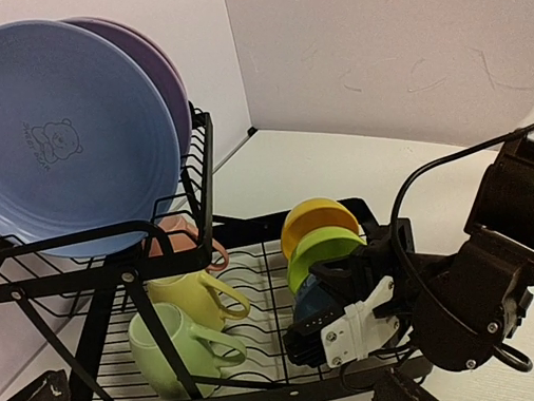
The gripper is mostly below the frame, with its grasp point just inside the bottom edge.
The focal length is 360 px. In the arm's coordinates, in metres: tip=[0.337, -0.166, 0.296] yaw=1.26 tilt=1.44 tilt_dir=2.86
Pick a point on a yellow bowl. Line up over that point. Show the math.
Yellow bowl: pixel (315, 218)
Going straight down, the gripper lands: below the picture
Error right in the picture: about 0.077 m
Error up in the picture: about 0.323 m
Picture right, in the arm's axes = (cos(yaw), sin(yaw)) = (cos(1.26), sin(1.26)) = (0.306, 0.952)
Picture up, in the arm's axes = (-sin(yaw), cos(yaw)) = (-0.952, 0.306)
Move = error right * picture right + error up * picture up = 0.077 * (0.306, 0.952) + 0.323 * (-0.952, 0.306) = (-0.284, 0.172) m
New position = tip + move = (0.337, -0.166) + (-0.284, 0.172) = (0.053, 0.006) m
Length of the move = sqrt((-0.284)^2 + 0.172^2) = 0.332 m
Lined up before moving (within 0.02 m)? 0.332 >= 0.02, so no
